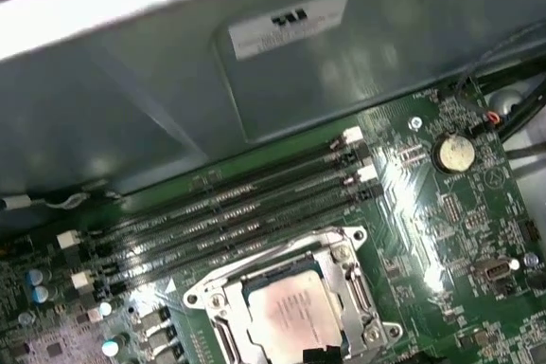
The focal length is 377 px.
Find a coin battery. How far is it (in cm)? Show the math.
Position in the image: (453, 154)
Endpoints: (430, 154), (475, 154)
Size in pixels = 475 - 430 = 45 px
Physical size ≈ 2.3 cm
Distance = focal length · physical size / size in pixels = 377 · 2.3 / 45 = 19.3 cm
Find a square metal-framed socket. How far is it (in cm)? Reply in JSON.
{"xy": [213, 299], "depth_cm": 19.3}
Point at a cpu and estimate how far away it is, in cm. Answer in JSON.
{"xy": [288, 313], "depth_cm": 19.2}
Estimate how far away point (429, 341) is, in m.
0.205
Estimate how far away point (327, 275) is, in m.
0.195
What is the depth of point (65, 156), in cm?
12.6
